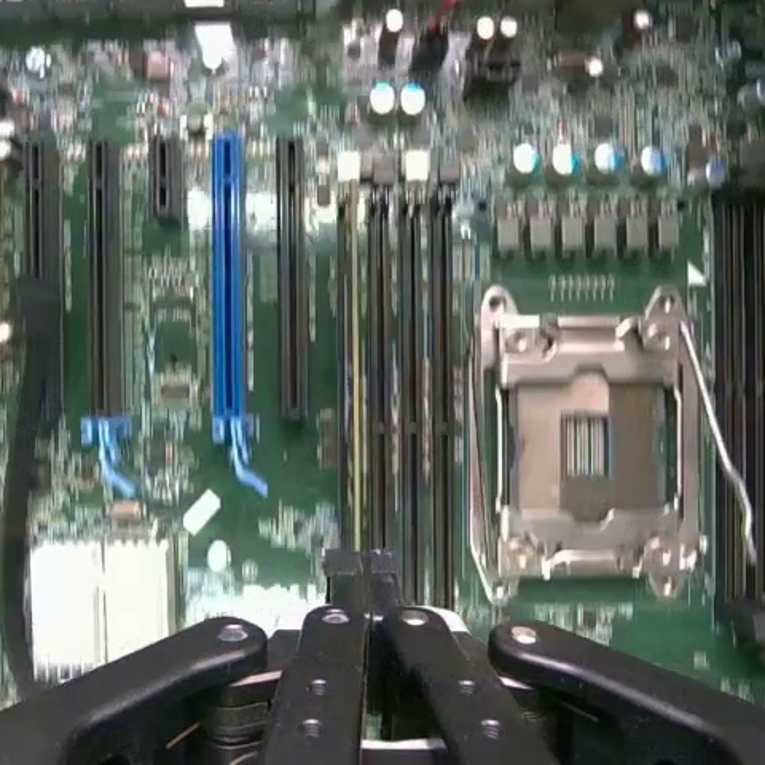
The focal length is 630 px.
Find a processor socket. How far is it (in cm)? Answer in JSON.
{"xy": [582, 405], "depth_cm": 20.4}
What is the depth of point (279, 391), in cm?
20.6
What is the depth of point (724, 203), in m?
0.201
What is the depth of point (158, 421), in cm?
20.8
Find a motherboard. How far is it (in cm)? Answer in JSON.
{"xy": [451, 286], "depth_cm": 20.6}
